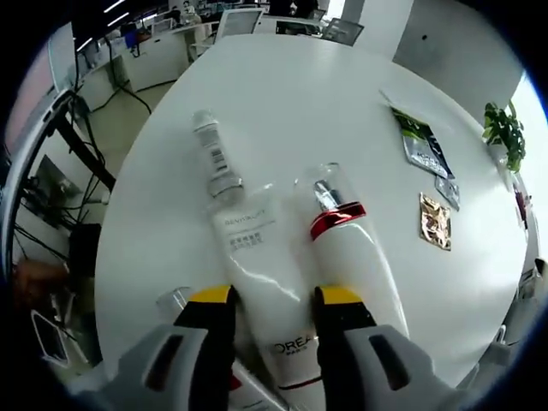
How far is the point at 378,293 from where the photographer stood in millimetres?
93

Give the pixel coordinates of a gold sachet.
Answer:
[435,221]

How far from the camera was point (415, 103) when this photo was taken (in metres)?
0.313

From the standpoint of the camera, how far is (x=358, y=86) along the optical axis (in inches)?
11.25

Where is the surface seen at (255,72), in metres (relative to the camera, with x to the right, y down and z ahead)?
(-0.042, -0.257, 0.278)

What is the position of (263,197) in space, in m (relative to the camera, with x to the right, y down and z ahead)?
(-0.012, -0.007, 0.152)

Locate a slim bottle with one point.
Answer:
[214,158]

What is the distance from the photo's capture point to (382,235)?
0.149 m

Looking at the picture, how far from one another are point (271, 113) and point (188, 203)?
151mm

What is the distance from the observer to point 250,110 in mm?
214

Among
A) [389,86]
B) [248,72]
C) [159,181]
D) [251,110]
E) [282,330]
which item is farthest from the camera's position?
[389,86]

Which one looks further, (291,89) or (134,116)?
(134,116)

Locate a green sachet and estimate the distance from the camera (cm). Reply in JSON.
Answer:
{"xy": [419, 141], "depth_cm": 22.2}

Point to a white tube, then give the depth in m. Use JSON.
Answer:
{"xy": [265, 282], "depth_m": 0.098}

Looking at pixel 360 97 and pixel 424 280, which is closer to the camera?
pixel 424 280

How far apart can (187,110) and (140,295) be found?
0.799 ft

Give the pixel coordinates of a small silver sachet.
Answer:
(447, 190)

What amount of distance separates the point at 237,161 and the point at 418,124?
13.64 inches

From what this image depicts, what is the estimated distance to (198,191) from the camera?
15.6 cm

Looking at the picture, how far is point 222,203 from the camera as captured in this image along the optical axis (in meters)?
0.145

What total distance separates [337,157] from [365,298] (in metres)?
0.146

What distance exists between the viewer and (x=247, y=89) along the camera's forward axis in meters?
0.242

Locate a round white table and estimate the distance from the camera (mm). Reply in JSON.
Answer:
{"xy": [300, 103], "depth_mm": 230}
